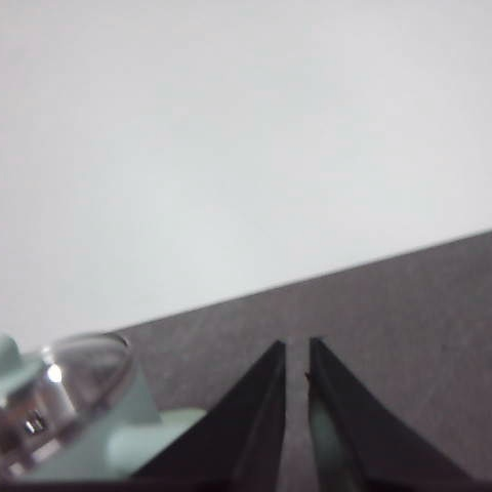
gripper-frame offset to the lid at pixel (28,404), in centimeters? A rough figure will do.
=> 17 centimeters left, then 13 centimeters down, then 14 centimeters forward
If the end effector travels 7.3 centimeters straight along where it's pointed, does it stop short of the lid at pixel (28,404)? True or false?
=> true
